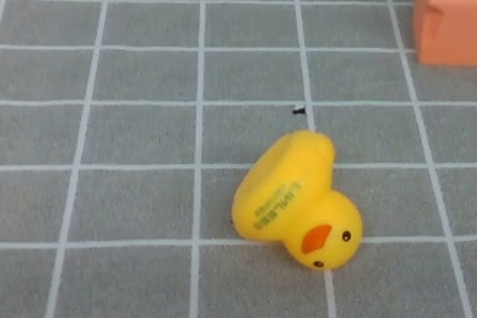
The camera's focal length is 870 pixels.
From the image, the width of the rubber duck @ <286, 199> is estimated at 4cm.
